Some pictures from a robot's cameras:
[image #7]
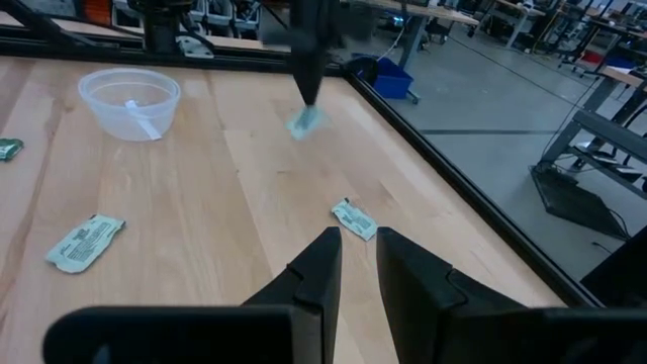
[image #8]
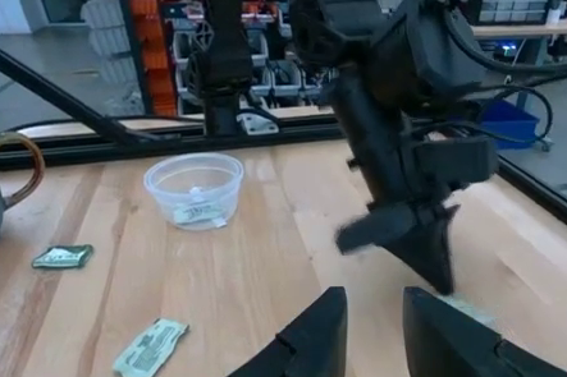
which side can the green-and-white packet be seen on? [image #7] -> left
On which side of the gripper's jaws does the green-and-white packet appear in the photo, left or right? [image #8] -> left
